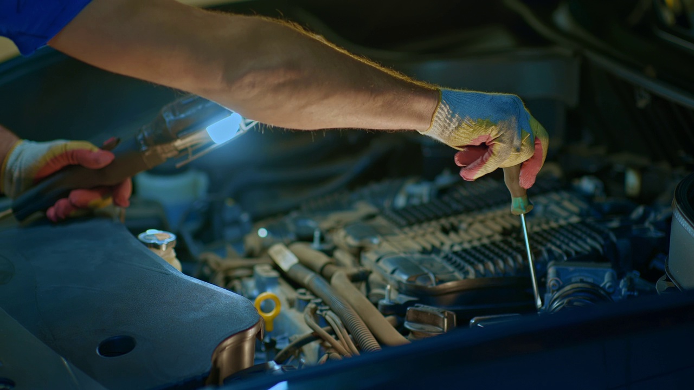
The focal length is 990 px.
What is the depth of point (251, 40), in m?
0.901
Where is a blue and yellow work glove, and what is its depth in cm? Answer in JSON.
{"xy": [489, 133], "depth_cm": 99.1}
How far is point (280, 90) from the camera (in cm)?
91.0
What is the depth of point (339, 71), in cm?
92.5
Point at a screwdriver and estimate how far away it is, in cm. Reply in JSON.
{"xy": [515, 206], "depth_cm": 108.3}
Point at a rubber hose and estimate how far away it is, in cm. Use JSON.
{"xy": [336, 306], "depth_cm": 108.6}
